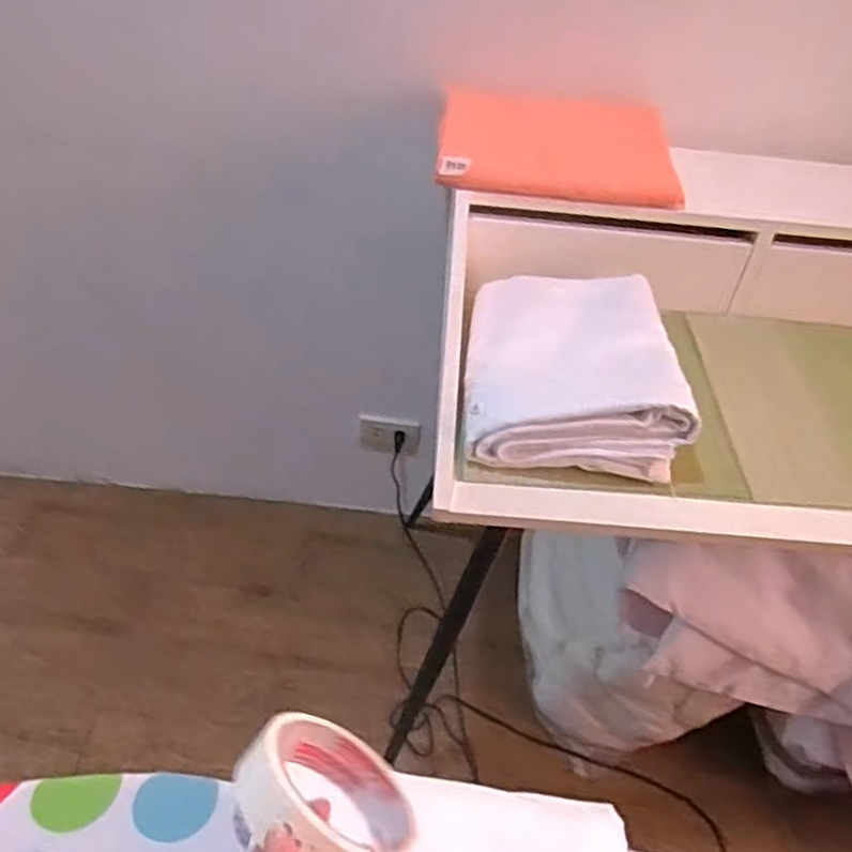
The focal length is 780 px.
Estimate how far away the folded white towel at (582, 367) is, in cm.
90.5
